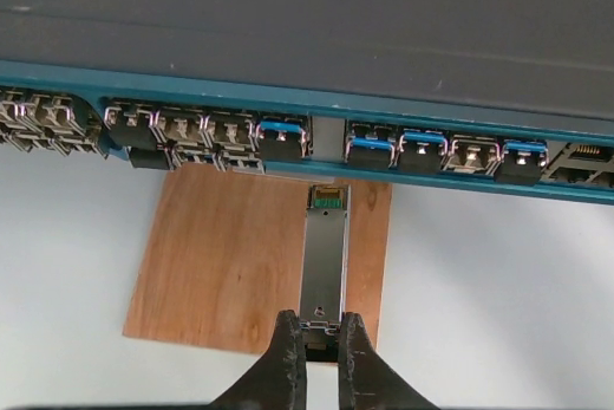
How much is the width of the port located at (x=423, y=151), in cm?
1.4 centimetres
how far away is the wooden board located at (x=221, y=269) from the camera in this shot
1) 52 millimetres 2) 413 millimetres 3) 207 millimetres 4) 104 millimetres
2)
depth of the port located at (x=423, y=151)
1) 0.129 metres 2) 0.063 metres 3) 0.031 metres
1)
